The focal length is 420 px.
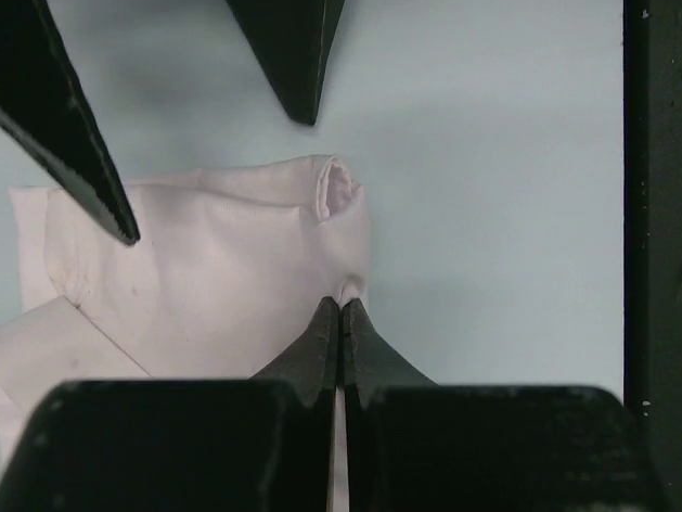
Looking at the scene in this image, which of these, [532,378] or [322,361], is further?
[532,378]

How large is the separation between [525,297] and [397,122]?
0.09 m

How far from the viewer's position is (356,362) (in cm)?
8.9

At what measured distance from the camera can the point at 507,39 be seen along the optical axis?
0.543 feet

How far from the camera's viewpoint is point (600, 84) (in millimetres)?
160

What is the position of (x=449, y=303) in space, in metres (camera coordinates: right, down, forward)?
(0.047, 0.020, 0.182)

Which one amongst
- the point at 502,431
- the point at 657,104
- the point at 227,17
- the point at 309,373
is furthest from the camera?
the point at 227,17

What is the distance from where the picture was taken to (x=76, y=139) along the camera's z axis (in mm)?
102

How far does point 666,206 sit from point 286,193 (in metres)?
0.15

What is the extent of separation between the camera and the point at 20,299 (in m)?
0.24

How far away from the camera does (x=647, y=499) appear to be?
0.03 metres

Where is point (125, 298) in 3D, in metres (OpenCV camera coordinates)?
(-0.103, 0.021, 0.203)

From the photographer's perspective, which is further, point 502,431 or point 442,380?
point 442,380

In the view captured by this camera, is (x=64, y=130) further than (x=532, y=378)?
No

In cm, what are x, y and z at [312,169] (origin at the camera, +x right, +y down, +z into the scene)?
(-1.2, -3.6, 17.9)

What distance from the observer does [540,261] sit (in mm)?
172

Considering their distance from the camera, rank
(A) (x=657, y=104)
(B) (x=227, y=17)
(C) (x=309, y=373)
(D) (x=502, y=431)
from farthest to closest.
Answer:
(B) (x=227, y=17) > (A) (x=657, y=104) > (C) (x=309, y=373) > (D) (x=502, y=431)

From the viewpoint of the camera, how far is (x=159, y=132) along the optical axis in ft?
0.67

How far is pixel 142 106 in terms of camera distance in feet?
0.68

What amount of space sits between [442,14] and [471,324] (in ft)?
0.42

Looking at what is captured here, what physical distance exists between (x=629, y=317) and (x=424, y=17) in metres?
0.15

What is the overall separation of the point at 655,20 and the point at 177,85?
0.649ft

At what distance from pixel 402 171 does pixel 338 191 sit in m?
0.03
